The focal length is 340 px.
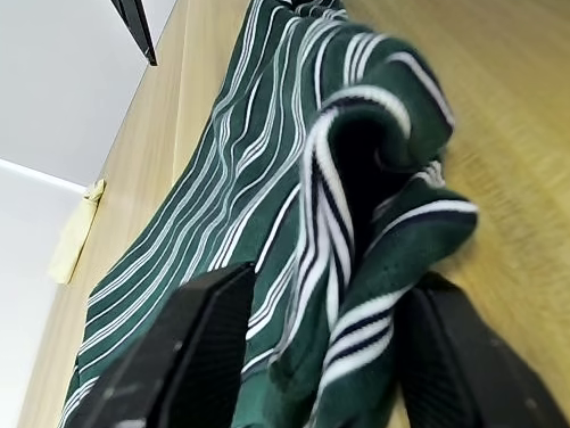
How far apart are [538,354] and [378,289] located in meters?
0.039

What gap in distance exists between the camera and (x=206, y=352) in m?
0.067

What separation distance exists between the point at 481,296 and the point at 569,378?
0.91 inches

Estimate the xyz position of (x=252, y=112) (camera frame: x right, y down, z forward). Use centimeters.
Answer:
(-2.2, -6.8, 23.6)

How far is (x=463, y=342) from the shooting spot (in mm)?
59

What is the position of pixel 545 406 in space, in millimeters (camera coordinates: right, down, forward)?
(41, 30, 49)

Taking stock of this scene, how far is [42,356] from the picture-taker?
593mm

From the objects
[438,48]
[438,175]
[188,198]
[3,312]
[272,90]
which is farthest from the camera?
[3,312]

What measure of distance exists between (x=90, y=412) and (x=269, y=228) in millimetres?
119

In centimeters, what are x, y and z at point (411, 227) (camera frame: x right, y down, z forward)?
(2.9, 0.3, 7.6)

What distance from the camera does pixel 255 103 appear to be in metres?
0.234

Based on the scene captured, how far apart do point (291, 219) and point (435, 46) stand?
9.0 cm

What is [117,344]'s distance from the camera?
10.76 inches

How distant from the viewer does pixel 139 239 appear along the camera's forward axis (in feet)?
1.186

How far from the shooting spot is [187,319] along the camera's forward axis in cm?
6.8

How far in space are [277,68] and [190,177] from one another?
0.130 metres

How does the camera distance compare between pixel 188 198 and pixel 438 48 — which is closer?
pixel 438 48

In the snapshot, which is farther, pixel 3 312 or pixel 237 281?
pixel 3 312

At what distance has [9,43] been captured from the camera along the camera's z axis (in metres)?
0.740

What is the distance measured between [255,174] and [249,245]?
1.82 inches

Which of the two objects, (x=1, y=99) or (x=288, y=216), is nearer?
(x=288, y=216)

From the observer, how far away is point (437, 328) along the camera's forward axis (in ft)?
0.208

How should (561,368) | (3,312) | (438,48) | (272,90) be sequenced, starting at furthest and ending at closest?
(3,312) > (272,90) > (438,48) > (561,368)
